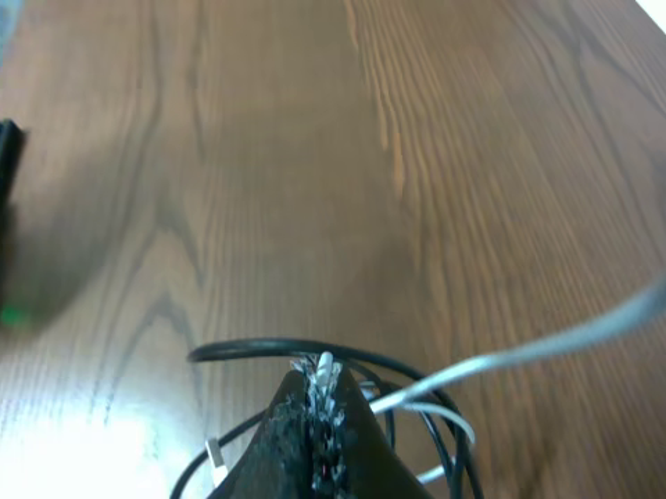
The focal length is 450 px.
the point at (619, 65) depth from viewpoint	50.7 centimeters.
depth reading for the point at (224, 374)	34.1 centimeters.
distance between the point at (422, 356) and the point at (45, 99)	51.1 centimeters.
est. distance the point at (619, 65) to the point at (77, 354)	61.5 centimeters.
spatial distance the point at (555, 247) to the point at (267, 67)	36.8 centimeters.
